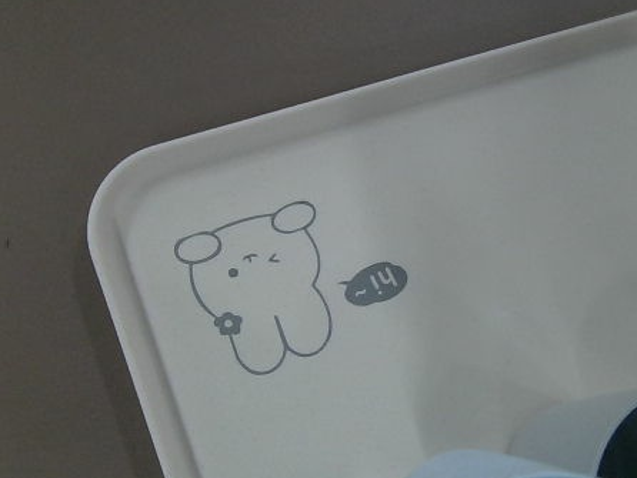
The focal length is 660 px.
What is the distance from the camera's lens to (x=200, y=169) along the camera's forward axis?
277 millimetres

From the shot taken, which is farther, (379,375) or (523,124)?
(523,124)

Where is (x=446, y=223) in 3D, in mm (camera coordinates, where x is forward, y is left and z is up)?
(292, -56, 7)

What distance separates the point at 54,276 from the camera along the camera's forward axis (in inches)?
10.25

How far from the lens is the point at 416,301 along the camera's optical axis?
0.283m

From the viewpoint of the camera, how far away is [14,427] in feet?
0.812

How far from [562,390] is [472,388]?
0.042 m

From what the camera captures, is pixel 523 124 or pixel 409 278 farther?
pixel 523 124

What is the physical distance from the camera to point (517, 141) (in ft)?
1.002

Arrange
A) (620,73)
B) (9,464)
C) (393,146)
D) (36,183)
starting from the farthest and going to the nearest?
(620,73) > (393,146) > (36,183) > (9,464)

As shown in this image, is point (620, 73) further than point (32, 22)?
Yes

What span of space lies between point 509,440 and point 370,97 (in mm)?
160

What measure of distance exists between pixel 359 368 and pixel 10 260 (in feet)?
0.469

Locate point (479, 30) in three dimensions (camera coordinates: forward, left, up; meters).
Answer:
(0.314, -0.075, 0.098)

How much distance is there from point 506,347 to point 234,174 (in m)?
0.138

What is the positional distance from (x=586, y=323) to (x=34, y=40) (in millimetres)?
264

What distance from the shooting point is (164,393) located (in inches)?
10.10

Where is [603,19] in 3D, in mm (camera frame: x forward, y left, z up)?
(327, -140, 108)

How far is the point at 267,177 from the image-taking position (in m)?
0.282

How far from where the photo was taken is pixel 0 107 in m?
0.270

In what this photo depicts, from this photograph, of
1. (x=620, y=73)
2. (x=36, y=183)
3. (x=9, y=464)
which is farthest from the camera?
(x=620, y=73)

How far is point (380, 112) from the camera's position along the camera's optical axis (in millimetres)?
296
